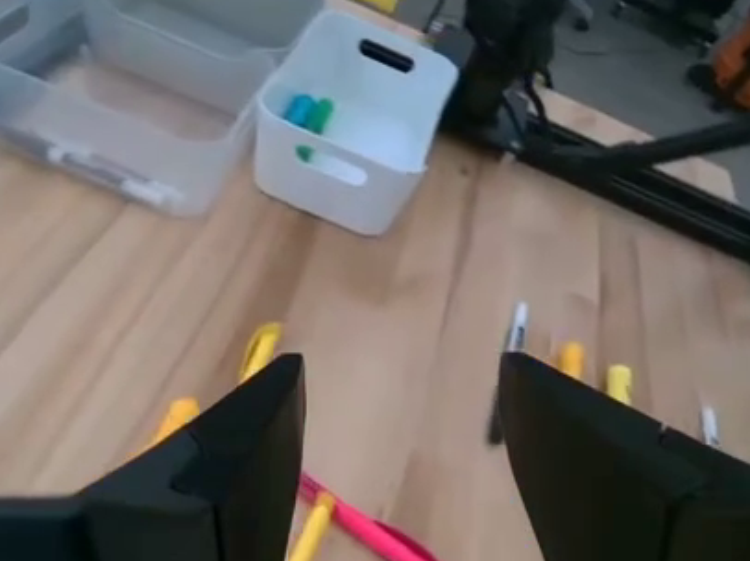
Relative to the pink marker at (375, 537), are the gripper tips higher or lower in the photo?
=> higher
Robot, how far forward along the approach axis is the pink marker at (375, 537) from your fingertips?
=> 17.3 centimeters
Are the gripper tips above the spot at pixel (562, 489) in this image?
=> yes
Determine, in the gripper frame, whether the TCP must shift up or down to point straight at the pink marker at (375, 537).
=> down
